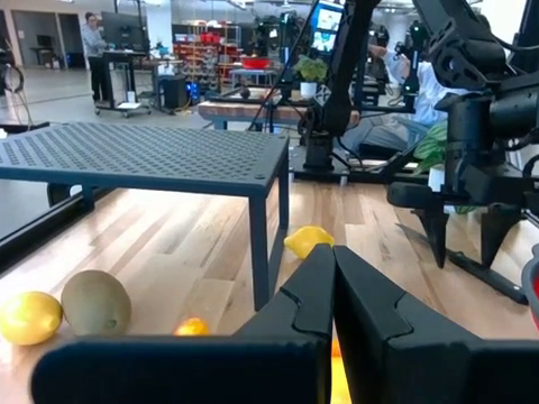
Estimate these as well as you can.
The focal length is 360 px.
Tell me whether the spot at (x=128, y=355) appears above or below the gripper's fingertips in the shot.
Below.
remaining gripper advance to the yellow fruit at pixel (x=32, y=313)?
0.176 metres.
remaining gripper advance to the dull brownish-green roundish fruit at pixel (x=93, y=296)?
0.199 metres.
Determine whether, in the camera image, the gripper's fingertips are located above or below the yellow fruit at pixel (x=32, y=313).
Above.
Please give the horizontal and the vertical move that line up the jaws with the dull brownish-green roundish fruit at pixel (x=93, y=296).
0.209 metres to the left / 0.147 metres down.
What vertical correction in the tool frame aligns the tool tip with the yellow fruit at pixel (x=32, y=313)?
0.150 metres down.
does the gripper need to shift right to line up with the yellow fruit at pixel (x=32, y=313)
No.
